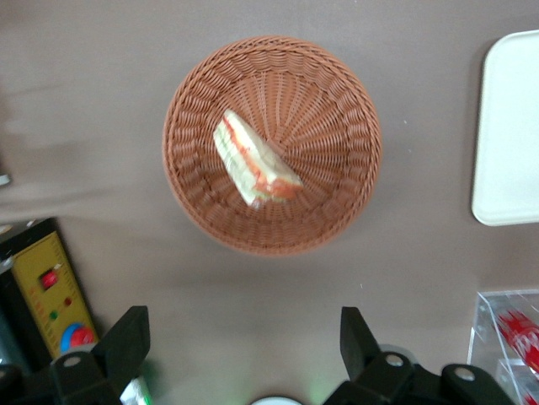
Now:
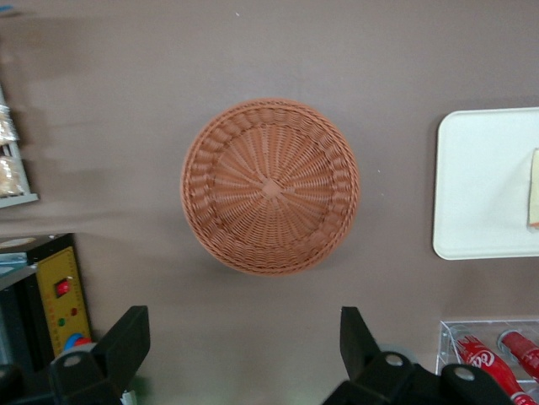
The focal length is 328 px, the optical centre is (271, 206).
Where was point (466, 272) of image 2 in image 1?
[512, 238]
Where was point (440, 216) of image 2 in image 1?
[483, 173]
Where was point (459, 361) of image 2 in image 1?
[500, 340]
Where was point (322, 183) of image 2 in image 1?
[335, 142]
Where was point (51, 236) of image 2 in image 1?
[29, 223]
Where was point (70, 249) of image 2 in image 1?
[53, 235]
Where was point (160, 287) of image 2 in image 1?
[158, 269]
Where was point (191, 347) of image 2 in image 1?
[199, 329]
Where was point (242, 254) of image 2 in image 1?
[243, 232]
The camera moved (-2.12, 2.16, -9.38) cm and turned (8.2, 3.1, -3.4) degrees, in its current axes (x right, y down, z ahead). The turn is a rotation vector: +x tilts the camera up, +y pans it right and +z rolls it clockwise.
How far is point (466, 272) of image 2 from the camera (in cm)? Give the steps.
Same point in image 1: (512, 238)
Lens distortion: small
Corrected for the turn = (512, 238) rotated by (-8.2, -3.1, 3.4) degrees = (488, 298)
Disparity in y = 298 - 272 = 26 px
Pixels from centre = 298 - 206 = 92 px
Depth = (focal length · move down - pixels from centre · move ahead) / disparity = (328 · 2.16 - 92 · (-9.38)) / 26 = (708.48 - (-862.96)) / 26 = 1571.44 / 26 = 60.4 cm
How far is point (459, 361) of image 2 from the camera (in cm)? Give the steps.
Same point in image 1: (500, 340)
Lens distortion: small
Corrected for the turn = (500, 340) rotated by (-8.2, -3.1, 3.4) degrees = (480, 406)
Disparity in y = 406 - 361 = 45 px
Pixels from centre = 406 - 206 = 200 px
Depth = (focal length · move down - pixels from centre · move ahead) / disparity = (328 · 2.16 - 200 · (-9.38)) / 45 = (708.48 - (-1876)) / 45 = 2584.48 / 45 = 57.4 cm
